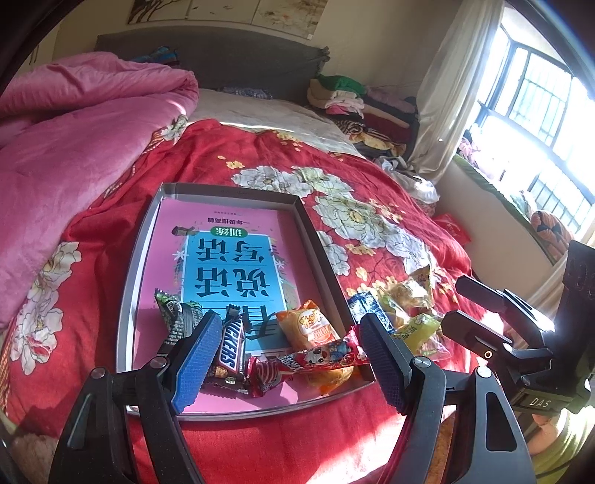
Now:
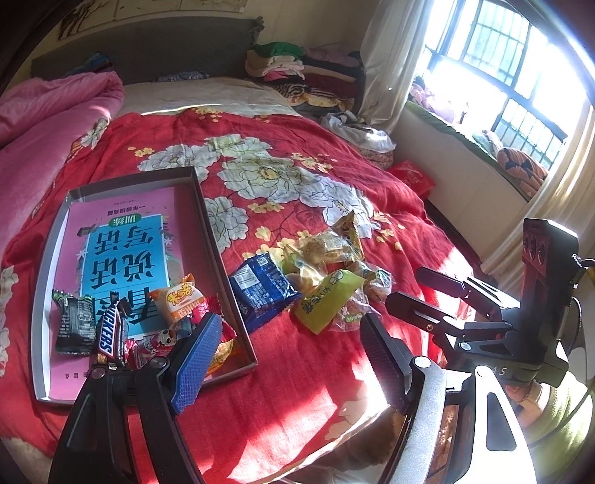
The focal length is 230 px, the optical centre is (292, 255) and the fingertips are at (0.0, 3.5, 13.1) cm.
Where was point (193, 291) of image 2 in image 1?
[321, 317]
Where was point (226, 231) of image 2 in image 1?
[331, 266]
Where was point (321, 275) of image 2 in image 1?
[407, 316]
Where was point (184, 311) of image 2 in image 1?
[315, 334]
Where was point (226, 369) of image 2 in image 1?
[342, 388]
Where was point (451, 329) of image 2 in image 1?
[509, 358]
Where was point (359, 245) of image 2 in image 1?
[431, 295]
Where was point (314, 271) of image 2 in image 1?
[404, 312]
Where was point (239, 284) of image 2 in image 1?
[354, 316]
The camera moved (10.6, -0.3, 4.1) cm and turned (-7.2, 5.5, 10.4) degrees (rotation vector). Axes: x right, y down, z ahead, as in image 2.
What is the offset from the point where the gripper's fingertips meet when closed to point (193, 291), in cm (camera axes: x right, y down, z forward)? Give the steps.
Same point in image 1: (321, 317)
Lens distortion: too large to triangulate
Estimated depth: about 19.3 cm
Right of the camera: about -9.0 cm
Down from the camera: about 3.3 cm
Offset = (right, down, depth) - fingertips = (-9.0, 3.3, 19.3) - (0.0, 3.5, 13.1) = (-9.0, -0.2, 6.2) cm
Would closing now pinch that exact spot? no
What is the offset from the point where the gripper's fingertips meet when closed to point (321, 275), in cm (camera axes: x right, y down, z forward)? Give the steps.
Same point in image 1: (407, 316)
Lens distortion: too large to triangulate
Estimated depth: about 25.8 cm
Right of the camera = (x - centre x) * depth / focal length = (321 - 292) * 25.8 / 230 = 3.3 cm
Down from the camera = (y - centre y) * depth / focal length = (275 - 255) * 25.8 / 230 = 2.2 cm
Offset = (right, down, depth) - fingertips = (3.3, 2.2, 25.8) - (0.0, 3.5, 13.1) = (3.3, -1.3, 12.7) cm
Would closing now pinch that exact spot? no
